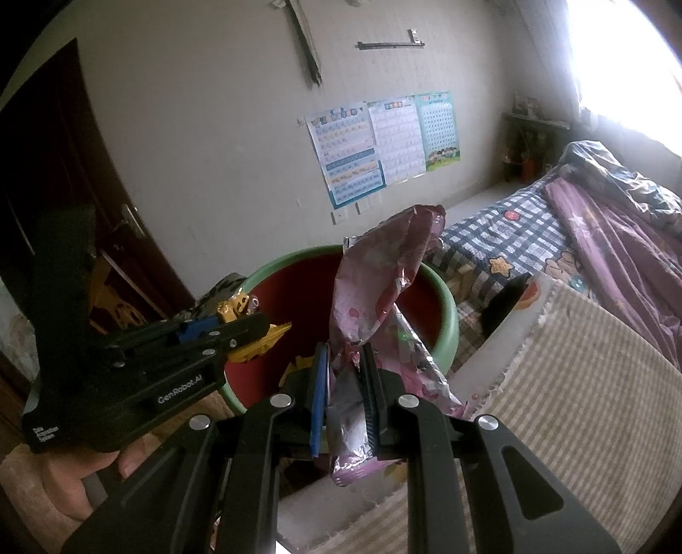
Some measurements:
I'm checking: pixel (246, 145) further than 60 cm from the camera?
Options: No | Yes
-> Yes
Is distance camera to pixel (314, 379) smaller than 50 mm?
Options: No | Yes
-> No
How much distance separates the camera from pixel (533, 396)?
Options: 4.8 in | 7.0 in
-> 7.0 in
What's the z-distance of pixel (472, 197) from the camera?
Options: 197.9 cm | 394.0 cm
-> 197.9 cm
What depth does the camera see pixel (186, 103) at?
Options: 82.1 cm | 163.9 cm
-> 82.1 cm
